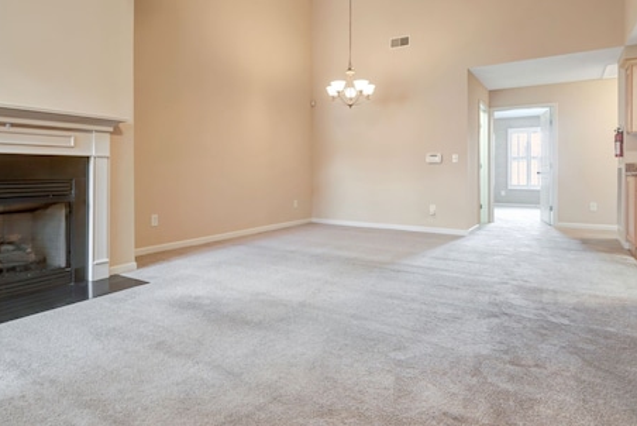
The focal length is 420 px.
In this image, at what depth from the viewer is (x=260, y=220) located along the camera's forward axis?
656cm

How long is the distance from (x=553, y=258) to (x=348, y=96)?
362 centimetres

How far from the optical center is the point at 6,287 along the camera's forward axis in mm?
3124

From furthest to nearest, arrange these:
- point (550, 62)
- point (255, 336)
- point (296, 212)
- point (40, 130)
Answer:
point (296, 212), point (550, 62), point (40, 130), point (255, 336)

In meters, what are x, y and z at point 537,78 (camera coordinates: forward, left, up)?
(6.92, -3.54, 2.21)

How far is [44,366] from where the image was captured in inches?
83.3

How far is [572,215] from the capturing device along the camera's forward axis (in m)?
7.58

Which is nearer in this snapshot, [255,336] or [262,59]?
[255,336]

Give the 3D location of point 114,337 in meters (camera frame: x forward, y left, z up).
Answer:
(2.49, 1.24, -0.75)

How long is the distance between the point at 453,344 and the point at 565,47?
4.77m

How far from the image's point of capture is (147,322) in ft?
8.99

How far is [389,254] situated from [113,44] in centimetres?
365

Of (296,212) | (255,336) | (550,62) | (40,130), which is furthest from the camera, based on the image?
(296,212)

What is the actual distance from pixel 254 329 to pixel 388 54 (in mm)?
5490

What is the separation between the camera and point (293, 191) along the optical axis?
286 inches

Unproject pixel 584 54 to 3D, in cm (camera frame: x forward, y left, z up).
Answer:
(548, -338, 205)

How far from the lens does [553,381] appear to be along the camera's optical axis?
6.93 feet

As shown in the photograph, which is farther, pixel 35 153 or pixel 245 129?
pixel 245 129

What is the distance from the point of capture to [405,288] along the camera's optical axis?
3.60 m

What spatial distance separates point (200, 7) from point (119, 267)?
351cm

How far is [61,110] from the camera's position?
3.26 m

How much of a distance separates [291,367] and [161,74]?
13.3 feet

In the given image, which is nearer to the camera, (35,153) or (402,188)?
(35,153)
